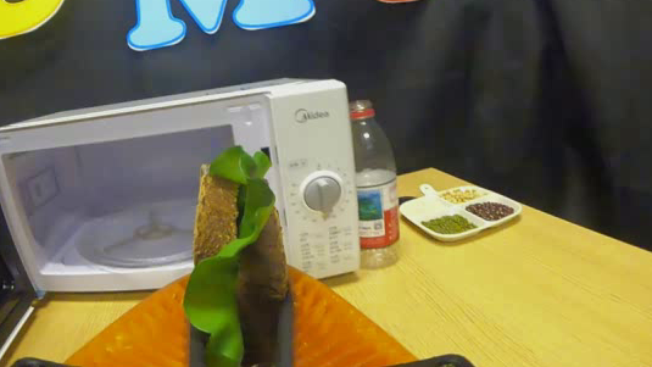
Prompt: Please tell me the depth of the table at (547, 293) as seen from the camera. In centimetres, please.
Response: 36.7

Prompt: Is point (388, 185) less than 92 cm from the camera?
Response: Yes.

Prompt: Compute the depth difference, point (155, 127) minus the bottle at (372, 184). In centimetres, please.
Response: -8.0

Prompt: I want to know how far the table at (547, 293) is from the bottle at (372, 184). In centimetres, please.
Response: 24.8

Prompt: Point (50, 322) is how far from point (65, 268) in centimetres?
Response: 8.5

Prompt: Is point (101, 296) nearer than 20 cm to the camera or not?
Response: No.

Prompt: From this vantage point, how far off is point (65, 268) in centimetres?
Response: 40.4

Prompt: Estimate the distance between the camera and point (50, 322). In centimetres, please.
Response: 35.1

